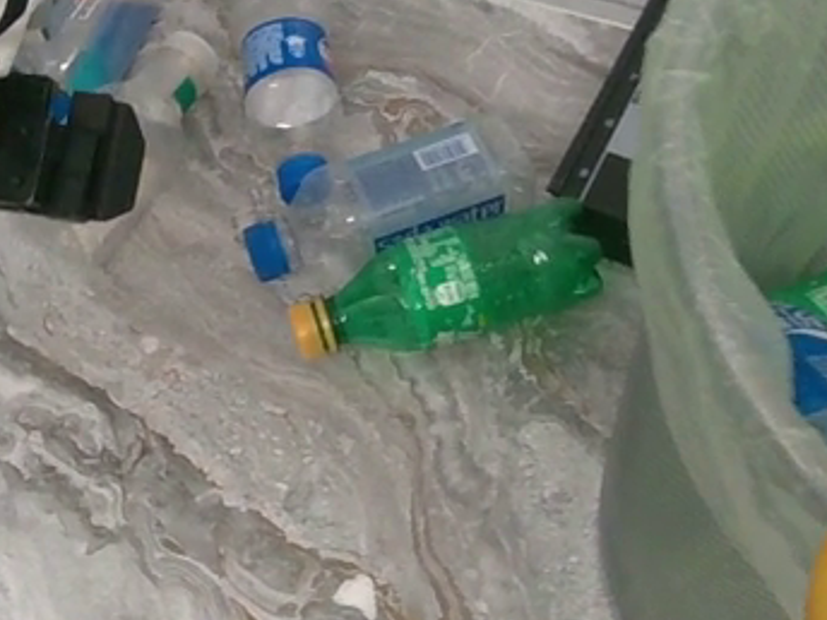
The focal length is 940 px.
Q: If a tag for the gripper must sit beside it facing the green bottle at (460, 282), should it go on the gripper's right or left side?
A: right
Q: If the green bottle at (460, 282) and the orange cap at (311, 313) were swept rightward together in the camera's view, which of the orange cap at (311, 313) or the green bottle at (460, 282) would be at the back, liable to be bumped from behind?
A: the orange cap
